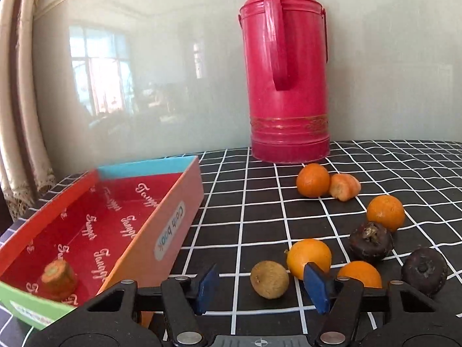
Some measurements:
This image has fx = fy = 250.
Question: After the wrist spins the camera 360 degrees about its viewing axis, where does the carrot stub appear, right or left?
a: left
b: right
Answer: a

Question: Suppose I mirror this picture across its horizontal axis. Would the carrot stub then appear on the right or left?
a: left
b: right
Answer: a

